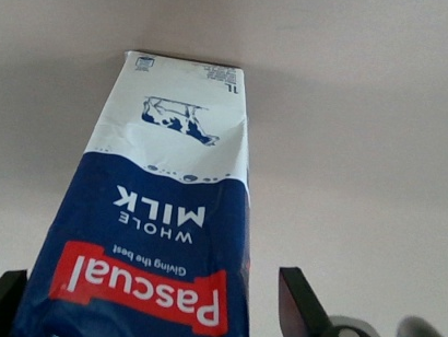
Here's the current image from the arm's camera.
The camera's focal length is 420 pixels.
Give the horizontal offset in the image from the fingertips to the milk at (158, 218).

Approximately 3 millimetres to the right.

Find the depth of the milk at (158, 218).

About 146 millimetres.

